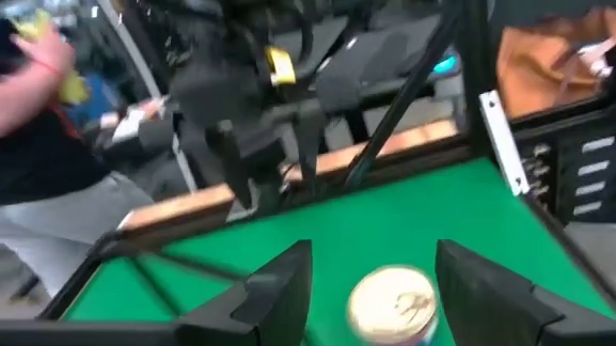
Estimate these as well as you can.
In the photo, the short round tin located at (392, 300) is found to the right of the gripper.
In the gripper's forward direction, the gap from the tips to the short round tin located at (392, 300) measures eighteen centimetres.
